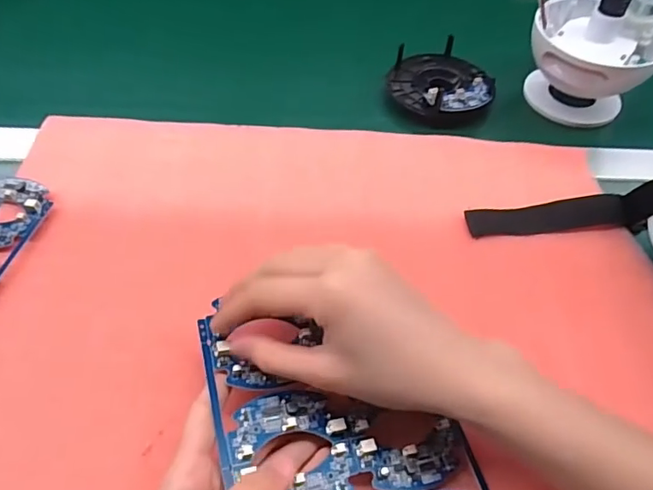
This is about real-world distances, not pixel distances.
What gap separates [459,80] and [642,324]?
11.20 inches

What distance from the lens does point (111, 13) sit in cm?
75.0

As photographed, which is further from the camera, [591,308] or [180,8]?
[180,8]

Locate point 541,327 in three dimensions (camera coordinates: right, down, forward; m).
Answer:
(0.147, 0.057, 0.356)

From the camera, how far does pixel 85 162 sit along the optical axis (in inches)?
16.75

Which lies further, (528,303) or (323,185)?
(323,185)

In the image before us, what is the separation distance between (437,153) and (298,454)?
27.1 centimetres

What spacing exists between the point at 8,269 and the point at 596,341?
40.6cm

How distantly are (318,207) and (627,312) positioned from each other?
0.234 m

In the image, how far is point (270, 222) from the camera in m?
0.404

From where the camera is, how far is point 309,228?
15.73 inches

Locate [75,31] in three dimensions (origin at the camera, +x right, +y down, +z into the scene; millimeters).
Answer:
(-352, -300, 728)

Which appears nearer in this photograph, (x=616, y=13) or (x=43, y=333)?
(x=43, y=333)

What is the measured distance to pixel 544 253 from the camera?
390 millimetres

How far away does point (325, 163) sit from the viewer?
0.433 meters

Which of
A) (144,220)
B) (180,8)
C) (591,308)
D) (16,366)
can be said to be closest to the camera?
(16,366)

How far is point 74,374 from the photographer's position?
0.324m

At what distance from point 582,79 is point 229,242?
34.0 cm

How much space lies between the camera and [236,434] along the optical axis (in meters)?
0.271

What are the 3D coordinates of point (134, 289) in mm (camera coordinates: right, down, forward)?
(-135, 31, 366)

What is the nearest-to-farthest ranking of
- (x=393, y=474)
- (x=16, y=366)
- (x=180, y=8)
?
(x=393, y=474)
(x=16, y=366)
(x=180, y=8)

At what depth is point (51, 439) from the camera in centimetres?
30.0

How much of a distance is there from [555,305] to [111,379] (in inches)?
11.88
